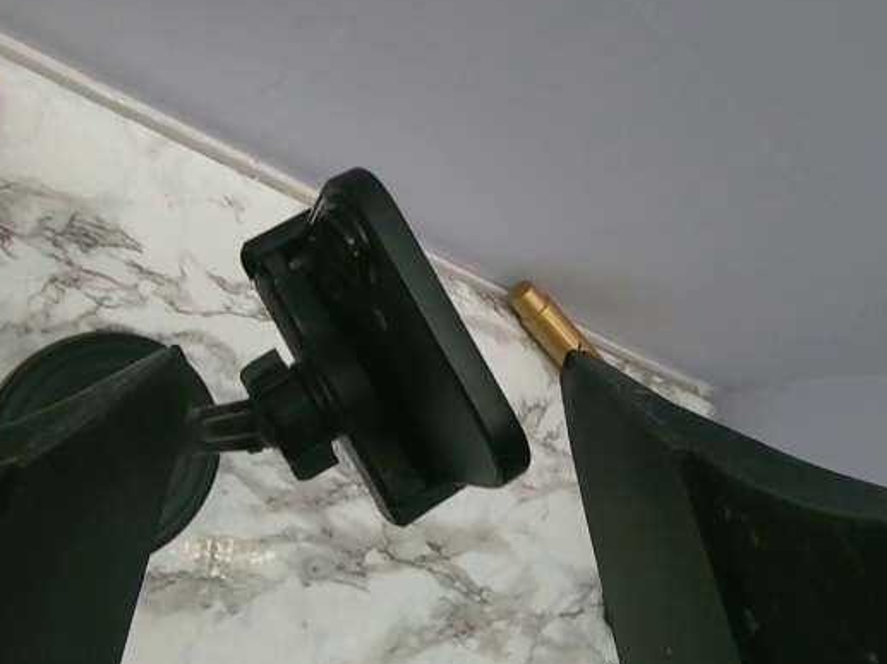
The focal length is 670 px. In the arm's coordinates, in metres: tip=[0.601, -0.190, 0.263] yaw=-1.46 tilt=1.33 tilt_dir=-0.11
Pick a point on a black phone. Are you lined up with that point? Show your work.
Black phone: at (385, 350)
Going straight down, the gripper lands at: (373, 369)
Error right in the image ≈ 0.002 m
Error up in the image ≈ 0.005 m
Image right, in the arm's axes = (cos(yaw), sin(yaw)) = (cos(-1.46), sin(-1.46)) = (0.111, -0.994)
Image up, in the arm's axes = (-sin(yaw), cos(yaw)) = (0.994, 0.111)
Move = error right · image right + error up · image up = 0.002 · (0.111, -0.994) + 0.005 · (0.994, 0.111) = (0.005, -0.001) m
New position = tip + move = (0.601, -0.190) + (0.005, -0.001) = (0.606, -0.191) m
Distance to move = √(0.005² + (-0.001)²) = 0.005 m
Lined up (within 0.02 m)? 0.005 < 0.02, so yes
